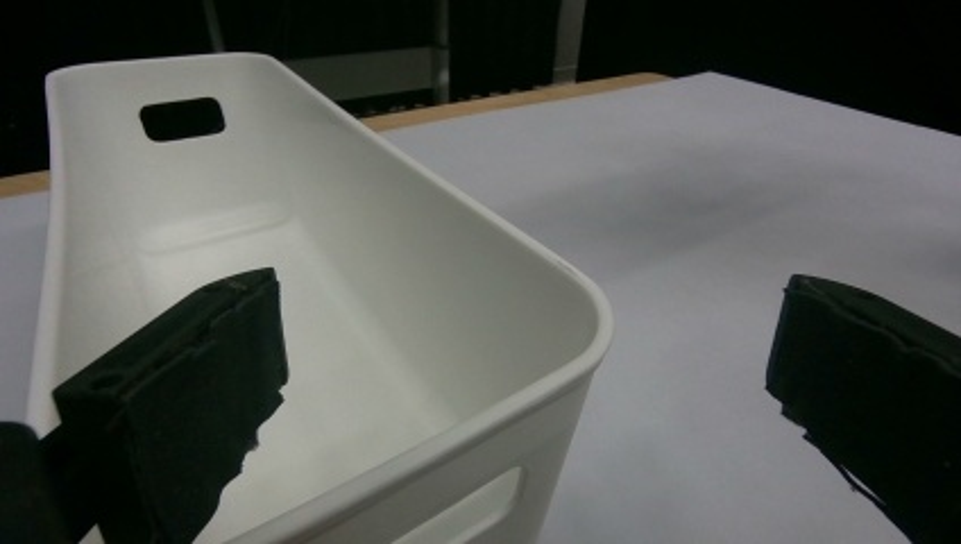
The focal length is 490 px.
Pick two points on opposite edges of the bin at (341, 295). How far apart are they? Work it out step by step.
Real size ≈ 11.6 cm
Edges: (43, 287), (610, 321)
Apparent size = sqrt((610 - 43)^2 + (321 - 287)^2) = 568 px
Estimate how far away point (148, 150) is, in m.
0.27
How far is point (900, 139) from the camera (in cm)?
47.6
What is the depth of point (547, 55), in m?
2.41
